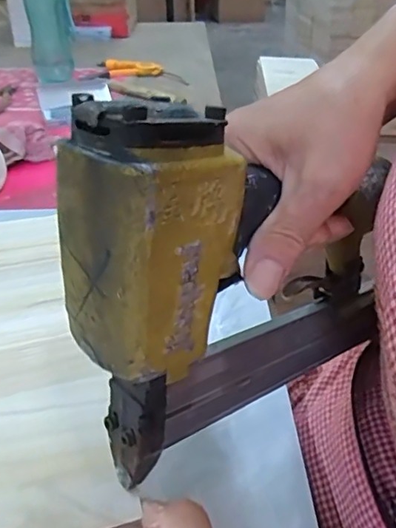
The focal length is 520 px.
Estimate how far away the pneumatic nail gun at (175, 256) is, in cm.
25.0
